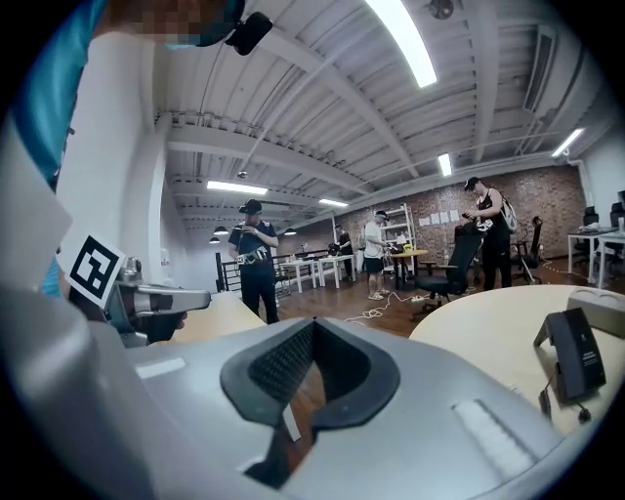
How far is the point at (255, 279) from where the picture was taken (meters)?
Answer: From the lens, the point at (255, 279) is about 1.44 m away.
How far is the point at (439, 343) from where the picture was taken (meters)?
Answer: From the lens, the point at (439, 343) is about 0.30 m away.
How far is the point at (274, 117) from where the picture was taken (meters)?
Answer: From the lens, the point at (274, 117) is about 1.29 m away.
